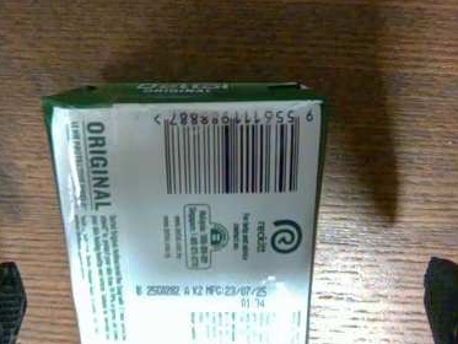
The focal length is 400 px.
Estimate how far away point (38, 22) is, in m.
0.098
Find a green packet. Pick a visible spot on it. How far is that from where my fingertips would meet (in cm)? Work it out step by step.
Where the fingertips would meet: pixel (212, 285), depth ≈ 9.5 cm
Green packet: pixel (188, 159), depth ≈ 7.7 cm
Ahead = object depth - fingertip depth = 7.7 - 9.5 = -1.8 cm
Right of the fingertips ≈ -0.5 cm
Down from the fingertips ≈ -3.1 cm
Total distance = √(ahead² + right² + down²) = √((-1.8)² + (-0.5)² + (-3.1)²) = 3.6 cm
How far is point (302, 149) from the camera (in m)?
0.078
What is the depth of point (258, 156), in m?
0.078
